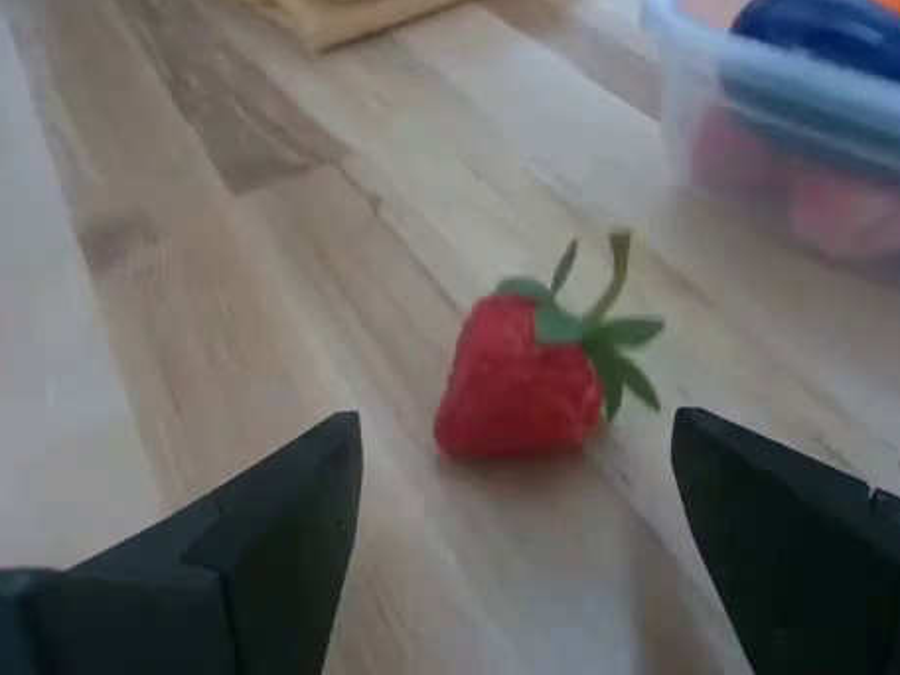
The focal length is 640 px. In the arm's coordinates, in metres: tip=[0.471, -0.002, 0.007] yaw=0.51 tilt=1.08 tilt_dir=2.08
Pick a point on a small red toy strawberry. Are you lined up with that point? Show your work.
Small red toy strawberry: pixel (520, 375)
Going straight down, the gripper lands at: (510, 496)
Error right in the picture ≈ 0.000 m
Error up in the picture ≈ 0.013 m
Picture right, in the arm's axes = (cos(yaw), sin(yaw)) = (cos(0.51), sin(0.51)) = (0.873, 0.488)
Picture up, in the arm's axes = (-sin(yaw), cos(yaw)) = (-0.488, 0.873)
Move = error right × picture right + error up × picture up = 0.000 × (0.873, 0.488) + 0.013 × (-0.488, 0.873) = (-0.006, 0.011) m
Target = tip + move = (0.471, -0.002) + (-0.006, 0.011) = (0.465, 0.009) m
Distance to move = √((-0.006)² + 0.011²) = 0.013 m
Lined up (within 0.02 m)? 0.013 < 0.02, so yes
